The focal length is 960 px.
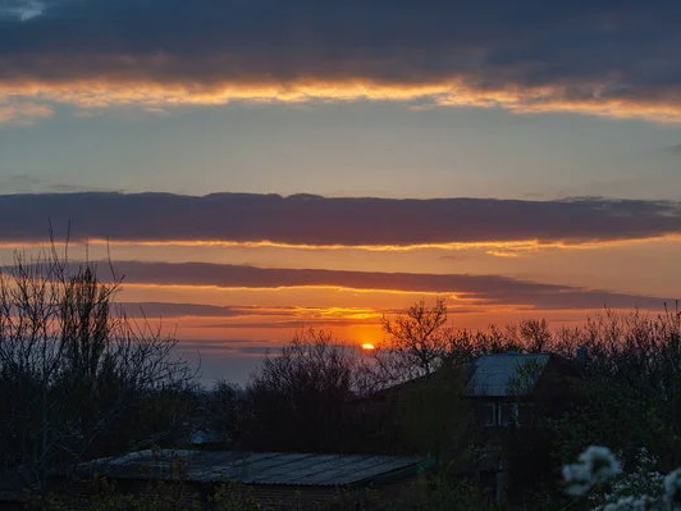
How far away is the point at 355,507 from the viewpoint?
18.7 meters

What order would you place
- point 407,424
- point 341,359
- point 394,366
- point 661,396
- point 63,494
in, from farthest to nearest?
point 394,366, point 341,359, point 407,424, point 661,396, point 63,494

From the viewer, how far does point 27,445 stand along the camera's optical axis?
74.8ft

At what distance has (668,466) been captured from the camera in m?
15.3

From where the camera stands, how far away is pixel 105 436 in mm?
26954

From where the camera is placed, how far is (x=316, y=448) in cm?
4243

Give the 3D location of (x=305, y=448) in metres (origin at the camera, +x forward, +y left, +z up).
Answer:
(42.33, 1.55, -8.49)

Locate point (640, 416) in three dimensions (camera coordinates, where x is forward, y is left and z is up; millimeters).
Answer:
(20201, -6262, -3365)

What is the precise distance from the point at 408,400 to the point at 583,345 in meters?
13.2

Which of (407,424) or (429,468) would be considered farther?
(407,424)

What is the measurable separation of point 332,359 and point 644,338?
18596 mm

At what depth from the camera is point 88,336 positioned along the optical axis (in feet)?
86.8

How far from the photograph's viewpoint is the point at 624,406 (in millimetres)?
24368

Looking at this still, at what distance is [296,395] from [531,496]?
17412mm

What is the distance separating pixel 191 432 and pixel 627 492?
75.3 feet

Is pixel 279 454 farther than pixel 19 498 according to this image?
Yes

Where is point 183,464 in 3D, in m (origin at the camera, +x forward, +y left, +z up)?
(21.57, 3.51, -4.67)

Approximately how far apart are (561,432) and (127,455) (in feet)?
42.6

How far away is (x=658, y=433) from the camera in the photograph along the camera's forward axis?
14.9 m

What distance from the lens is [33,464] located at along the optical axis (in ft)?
64.9

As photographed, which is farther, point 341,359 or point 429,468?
point 341,359

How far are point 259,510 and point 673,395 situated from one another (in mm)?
12278

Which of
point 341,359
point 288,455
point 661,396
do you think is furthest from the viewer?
point 341,359
